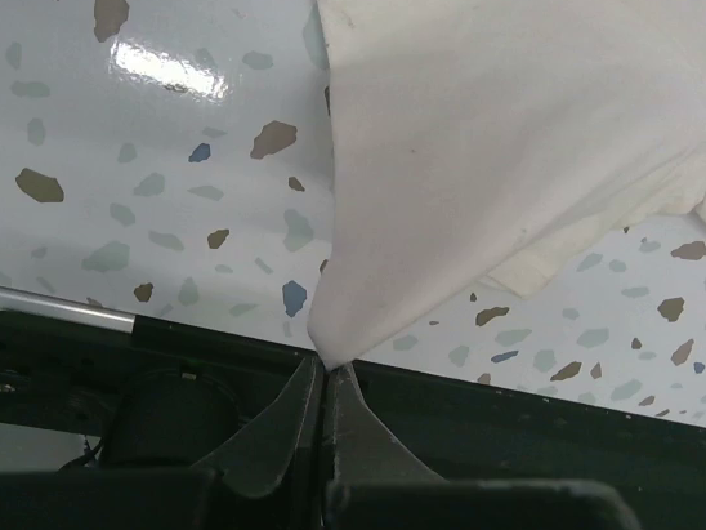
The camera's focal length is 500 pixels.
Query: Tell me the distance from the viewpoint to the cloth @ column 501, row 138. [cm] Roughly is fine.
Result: That's 21 centimeters.
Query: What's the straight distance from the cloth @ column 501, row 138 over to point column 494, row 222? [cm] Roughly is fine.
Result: approx 4 centimeters
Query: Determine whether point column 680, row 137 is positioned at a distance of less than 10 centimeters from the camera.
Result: Nope.
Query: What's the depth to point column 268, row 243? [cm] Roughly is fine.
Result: Its depth is about 24 centimeters.
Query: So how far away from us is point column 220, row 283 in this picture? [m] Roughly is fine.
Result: The depth is 0.25 meters.
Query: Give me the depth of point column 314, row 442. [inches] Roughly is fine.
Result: Roughly 3 inches.
